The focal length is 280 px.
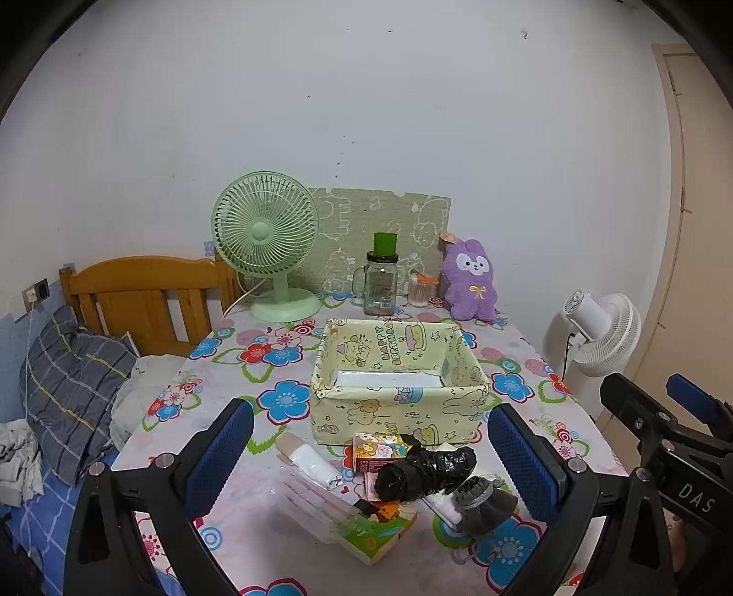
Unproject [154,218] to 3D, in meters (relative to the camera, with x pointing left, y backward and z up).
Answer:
(0.664, -0.642, 0.313)

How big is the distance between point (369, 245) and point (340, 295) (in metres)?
0.16

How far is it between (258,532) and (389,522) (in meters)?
0.13

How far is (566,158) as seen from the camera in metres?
0.61

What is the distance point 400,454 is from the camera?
264 mm

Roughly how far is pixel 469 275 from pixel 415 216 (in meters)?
0.21

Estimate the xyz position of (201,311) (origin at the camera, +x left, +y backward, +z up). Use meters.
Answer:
(0.516, -0.759, 0.026)

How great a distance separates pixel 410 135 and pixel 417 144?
3.1 cm

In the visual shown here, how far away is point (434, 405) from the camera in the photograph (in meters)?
0.29

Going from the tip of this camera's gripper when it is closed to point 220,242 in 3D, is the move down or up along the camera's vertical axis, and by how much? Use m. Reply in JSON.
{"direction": "up", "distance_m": 0.192}

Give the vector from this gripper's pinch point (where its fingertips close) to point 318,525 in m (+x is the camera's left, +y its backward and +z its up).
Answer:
(0.044, -0.065, -0.143)

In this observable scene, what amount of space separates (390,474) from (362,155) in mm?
688

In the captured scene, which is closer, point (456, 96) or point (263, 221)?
point (263, 221)

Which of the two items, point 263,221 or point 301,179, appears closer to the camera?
point 263,221

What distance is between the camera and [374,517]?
0.719ft

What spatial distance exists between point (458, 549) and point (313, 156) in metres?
0.80

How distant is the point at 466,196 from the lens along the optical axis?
26.84 inches

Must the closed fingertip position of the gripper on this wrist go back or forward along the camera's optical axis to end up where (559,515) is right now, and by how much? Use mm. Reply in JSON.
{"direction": "back", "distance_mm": 86}

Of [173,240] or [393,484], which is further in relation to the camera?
[173,240]

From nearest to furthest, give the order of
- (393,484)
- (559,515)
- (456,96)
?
1. (559,515)
2. (393,484)
3. (456,96)

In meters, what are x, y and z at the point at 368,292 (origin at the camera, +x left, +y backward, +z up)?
(0.003, -0.649, 0.064)

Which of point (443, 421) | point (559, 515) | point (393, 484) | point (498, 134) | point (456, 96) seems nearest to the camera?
point (559, 515)

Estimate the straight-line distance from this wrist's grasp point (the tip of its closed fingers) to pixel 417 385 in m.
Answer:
0.30

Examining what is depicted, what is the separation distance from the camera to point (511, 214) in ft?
2.30

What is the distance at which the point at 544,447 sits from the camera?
71 mm

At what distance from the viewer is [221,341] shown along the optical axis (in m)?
0.52

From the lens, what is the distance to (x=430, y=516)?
0.24 m
